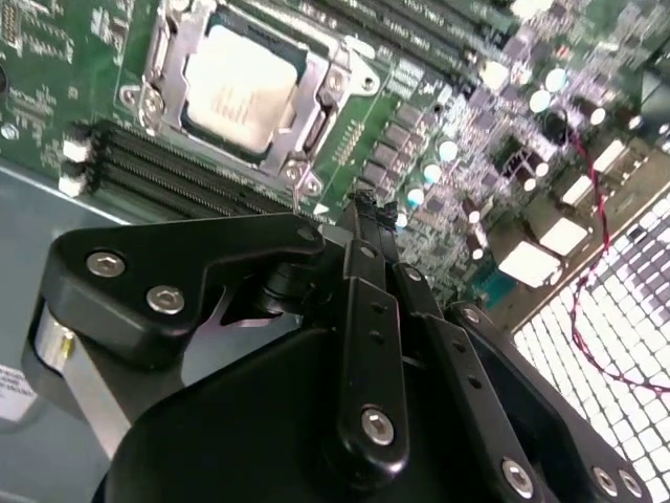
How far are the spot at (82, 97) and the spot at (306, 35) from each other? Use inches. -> about 4.4 inches
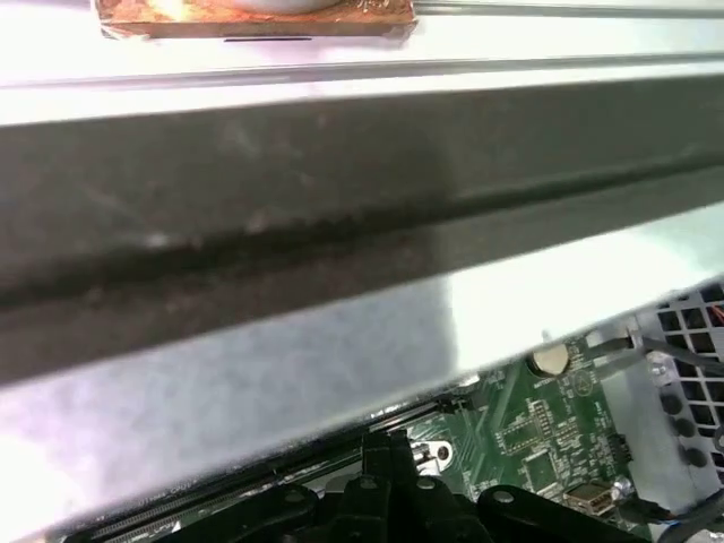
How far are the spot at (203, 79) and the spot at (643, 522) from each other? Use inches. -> about 11.4 inches
